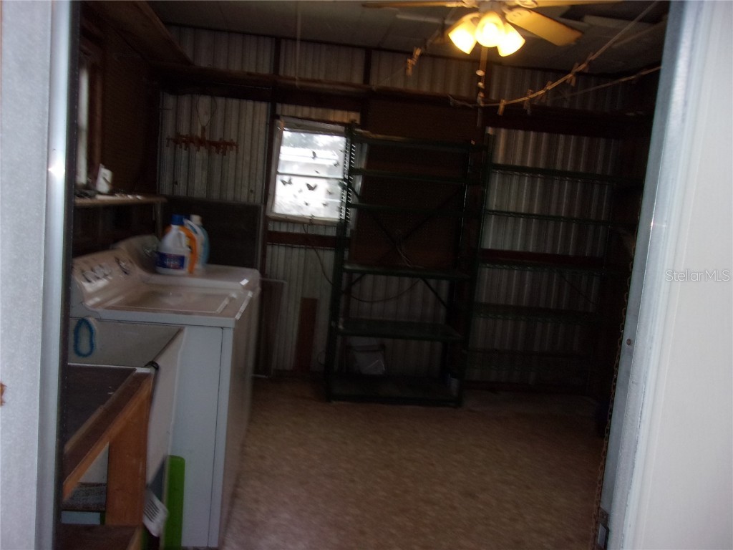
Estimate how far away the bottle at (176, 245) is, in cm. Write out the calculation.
Edge pixels: (176, 215), (176, 274)
Actual size ≈ 29.6 cm
Size in the image = 274 − 215 = 59 px
Focal length ≈ 570 px
Depth = focal length × actual size / size in the image = 570 × 29.6 / 59 = 286.0 cm
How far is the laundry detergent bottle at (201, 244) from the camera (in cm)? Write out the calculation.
Edge pixels: (191, 214), (204, 266)
Actual size ≈ 28.3 cm
Size in the image = √((204 − 191)² + (266 − 214)²) = 54 px
Depth = focal length × actual size / size in the image = 570 × 28.3 / 54 = 298.7 cm
